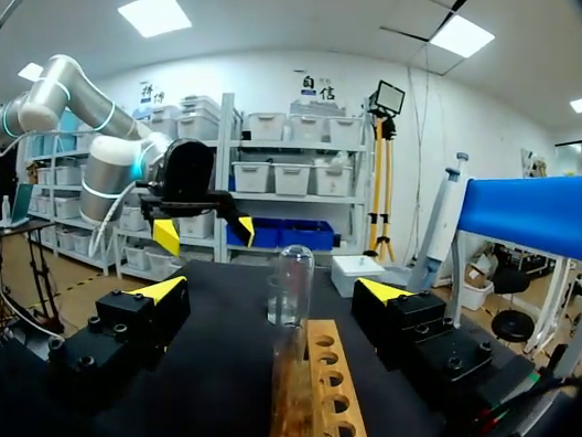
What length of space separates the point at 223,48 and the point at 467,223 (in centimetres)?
288.1

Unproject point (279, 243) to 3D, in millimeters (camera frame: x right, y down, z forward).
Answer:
(-90, 195, 1823)

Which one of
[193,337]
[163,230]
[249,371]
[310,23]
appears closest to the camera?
[163,230]

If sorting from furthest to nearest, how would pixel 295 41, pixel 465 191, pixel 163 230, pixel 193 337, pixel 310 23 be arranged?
pixel 295 41 > pixel 310 23 > pixel 193 337 > pixel 465 191 > pixel 163 230

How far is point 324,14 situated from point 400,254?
8.520 ft

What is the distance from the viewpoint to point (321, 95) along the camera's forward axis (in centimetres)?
223.1

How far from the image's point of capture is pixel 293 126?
1775mm

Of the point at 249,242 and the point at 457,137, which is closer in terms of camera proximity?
the point at 249,242

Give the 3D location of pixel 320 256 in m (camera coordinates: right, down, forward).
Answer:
(0.289, 0.374, 2.258)

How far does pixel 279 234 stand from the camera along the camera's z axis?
1.817 m

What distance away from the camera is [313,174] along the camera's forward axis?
1800 mm

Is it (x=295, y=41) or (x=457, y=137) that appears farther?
(x=457, y=137)

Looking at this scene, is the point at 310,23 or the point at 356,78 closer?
the point at 310,23

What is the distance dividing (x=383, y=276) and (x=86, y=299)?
7.159 ft

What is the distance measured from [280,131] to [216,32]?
4.662 ft

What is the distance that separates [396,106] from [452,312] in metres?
1.681

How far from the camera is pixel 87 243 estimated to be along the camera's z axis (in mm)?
1966

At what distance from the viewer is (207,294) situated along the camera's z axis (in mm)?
491

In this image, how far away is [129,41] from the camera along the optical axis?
5.096ft

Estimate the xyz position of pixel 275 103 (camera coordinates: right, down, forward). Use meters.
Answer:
(-0.155, -1.214, 2.241)

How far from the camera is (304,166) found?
66.36 inches

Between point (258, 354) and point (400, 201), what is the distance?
2419 millimetres

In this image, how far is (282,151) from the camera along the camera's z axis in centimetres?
214.8
